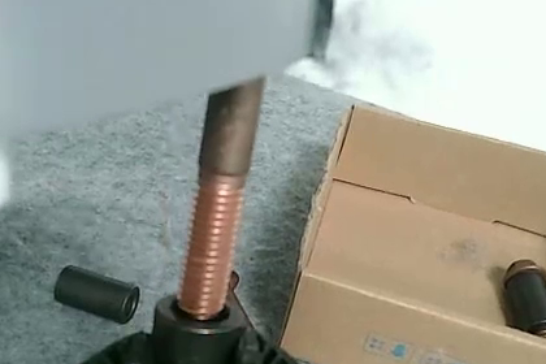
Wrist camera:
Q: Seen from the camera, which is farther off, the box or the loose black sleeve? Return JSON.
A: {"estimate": "loose black sleeve"}
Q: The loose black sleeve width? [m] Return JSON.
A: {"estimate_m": 0.017}
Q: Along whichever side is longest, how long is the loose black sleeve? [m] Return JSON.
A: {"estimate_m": 0.036}
